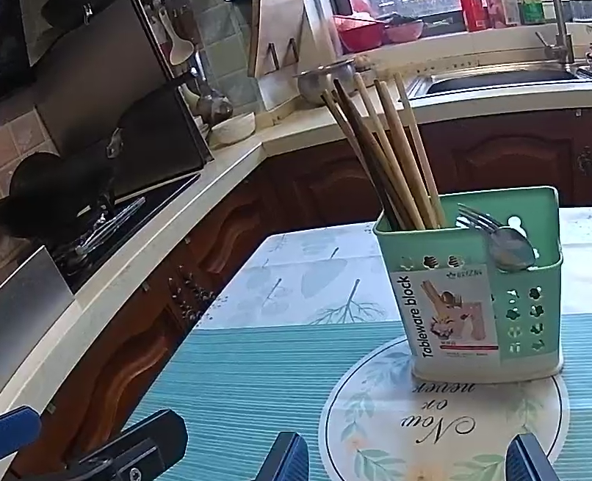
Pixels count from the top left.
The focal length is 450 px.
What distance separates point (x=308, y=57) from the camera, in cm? 139.4 centimeters
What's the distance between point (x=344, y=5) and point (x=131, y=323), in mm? 1374 millimeters
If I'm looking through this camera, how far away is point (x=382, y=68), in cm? 144.4 centimeters
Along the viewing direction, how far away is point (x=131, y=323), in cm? 63.3 centimeters
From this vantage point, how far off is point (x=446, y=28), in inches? 54.8 inches
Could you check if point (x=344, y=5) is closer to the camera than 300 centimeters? yes
